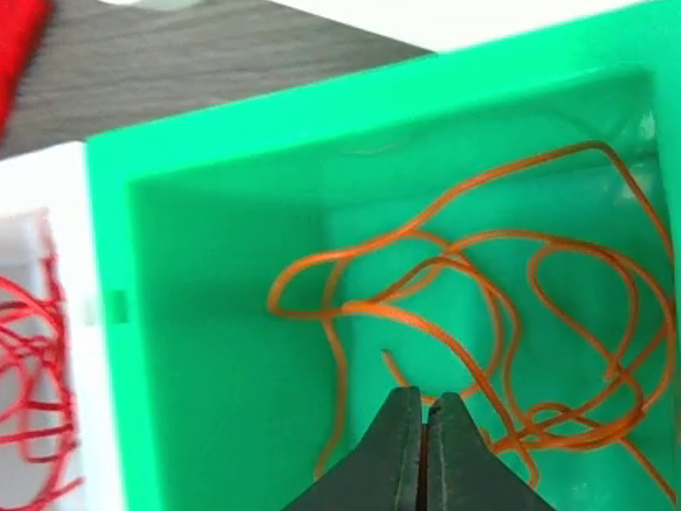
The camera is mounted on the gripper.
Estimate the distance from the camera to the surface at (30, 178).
roughly 0.164 meters
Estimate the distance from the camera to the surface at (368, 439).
roughly 0.111 meters
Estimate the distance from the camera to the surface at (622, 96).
roughly 0.114 meters
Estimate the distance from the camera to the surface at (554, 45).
roughly 0.111 meters
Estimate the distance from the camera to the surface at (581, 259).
roughly 0.180 meters
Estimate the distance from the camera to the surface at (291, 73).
roughly 0.226 meters
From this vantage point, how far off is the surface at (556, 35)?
roughly 0.111 meters
